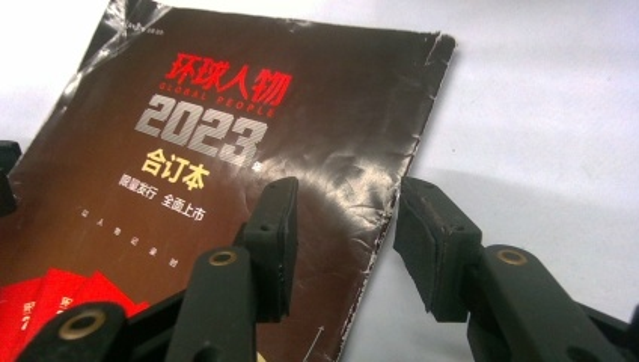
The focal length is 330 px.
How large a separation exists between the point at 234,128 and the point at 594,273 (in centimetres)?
14.7

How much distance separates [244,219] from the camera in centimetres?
13.8

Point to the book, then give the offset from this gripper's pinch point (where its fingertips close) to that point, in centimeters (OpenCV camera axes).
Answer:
(228,151), offset (-5.2, -2.1, 4.1)

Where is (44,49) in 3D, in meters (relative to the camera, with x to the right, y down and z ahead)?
(-0.206, -0.099, 0.244)

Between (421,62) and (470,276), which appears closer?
(470,276)

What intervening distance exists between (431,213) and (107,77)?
8.27 inches

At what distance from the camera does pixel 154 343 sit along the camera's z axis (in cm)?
6.1

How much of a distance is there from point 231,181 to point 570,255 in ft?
0.423

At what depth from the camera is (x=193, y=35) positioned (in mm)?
186

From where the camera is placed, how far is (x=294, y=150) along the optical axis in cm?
14.3

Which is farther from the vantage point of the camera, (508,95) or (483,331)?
(508,95)

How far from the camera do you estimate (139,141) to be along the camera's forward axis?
173 mm

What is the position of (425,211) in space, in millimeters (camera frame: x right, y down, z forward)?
(26, 7, 80)

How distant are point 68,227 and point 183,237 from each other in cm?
7.4

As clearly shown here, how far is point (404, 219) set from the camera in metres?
0.090

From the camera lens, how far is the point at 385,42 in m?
0.146

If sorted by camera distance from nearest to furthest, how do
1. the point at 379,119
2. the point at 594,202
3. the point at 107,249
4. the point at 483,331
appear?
the point at 483,331 → the point at 594,202 → the point at 379,119 → the point at 107,249

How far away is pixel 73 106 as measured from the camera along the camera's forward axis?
202 millimetres
